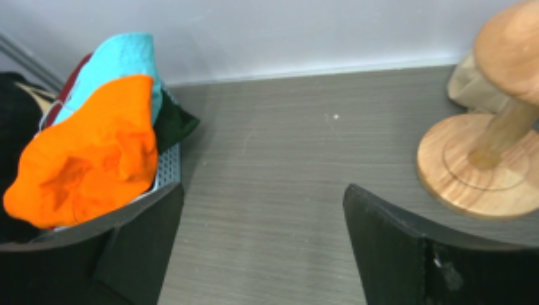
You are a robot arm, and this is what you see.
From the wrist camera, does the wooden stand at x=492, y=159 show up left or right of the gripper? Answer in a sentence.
The side of the gripper that the wooden stand at x=492, y=159 is on is the right.
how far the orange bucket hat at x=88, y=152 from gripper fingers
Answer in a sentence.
The gap from the gripper tips to the orange bucket hat at x=88, y=152 is around 34.2 cm.
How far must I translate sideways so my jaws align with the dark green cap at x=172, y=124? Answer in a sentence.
Measured left/right from the fingertips, the dark green cap at x=172, y=124 sits 15.7 cm left.
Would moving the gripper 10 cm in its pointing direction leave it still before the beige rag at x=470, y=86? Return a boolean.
true
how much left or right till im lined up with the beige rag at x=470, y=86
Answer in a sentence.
The sideways correction needed to align the end effector with the beige rag at x=470, y=86 is 29.9 cm right.
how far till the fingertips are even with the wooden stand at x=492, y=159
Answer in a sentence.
Along the tool axis, the wooden stand at x=492, y=159 sits beyond the tool tip by 12.8 cm.
